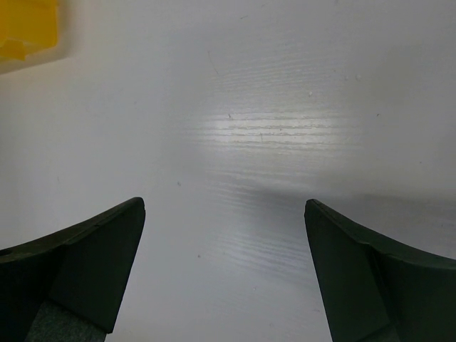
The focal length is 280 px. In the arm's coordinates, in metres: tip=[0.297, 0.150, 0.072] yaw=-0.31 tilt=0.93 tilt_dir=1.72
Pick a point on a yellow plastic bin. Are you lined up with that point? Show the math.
Yellow plastic bin: pixel (29, 31)
Where the gripper would land if it went straight down: (266, 192)
Error right in the picture ≈ -0.238 m
Error up in the picture ≈ 0.145 m
Picture right, in the arm's axes = (cos(yaw), sin(yaw)) = (cos(-0.31), sin(-0.31)) = (0.952, -0.305)
Picture up, in the arm's axes = (-sin(yaw), cos(yaw)) = (0.305, 0.952)
Move = error right × picture right + error up × picture up = -0.238 × (0.952, -0.305) + 0.145 × (0.305, 0.952) = (-0.182, 0.211) m
Target = tip + move = (0.297, 0.150) + (-0.182, 0.211) = (0.115, 0.361) m
Distance to move = √((-0.182)² + 0.211²) = 0.279 m
Lined up (within 0.02 m)? 0.279 ≥ 0.02, so no
